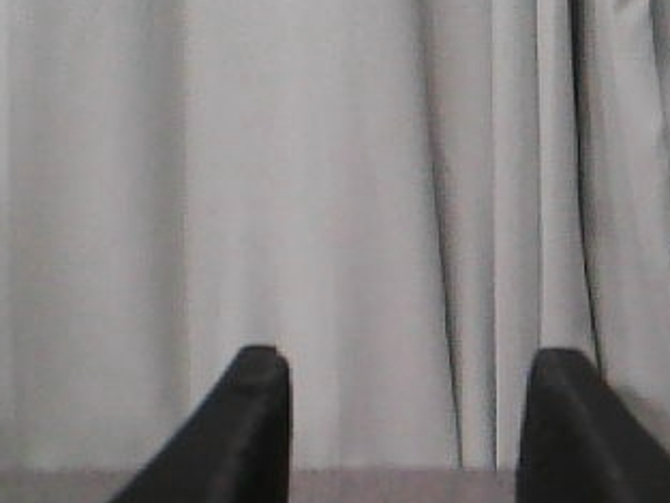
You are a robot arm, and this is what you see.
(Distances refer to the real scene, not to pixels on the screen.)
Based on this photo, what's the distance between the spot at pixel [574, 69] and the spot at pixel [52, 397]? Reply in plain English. Somewhere around 440 millimeters.
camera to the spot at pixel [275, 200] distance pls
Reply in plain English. Looks like 780 millimeters.
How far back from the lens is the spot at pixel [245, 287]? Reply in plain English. Depth: 798 millimeters.
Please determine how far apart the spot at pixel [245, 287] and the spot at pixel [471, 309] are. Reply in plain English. My estimate is 168 millimeters.
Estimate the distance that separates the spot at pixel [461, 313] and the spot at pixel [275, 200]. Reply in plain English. 160 millimeters or so.
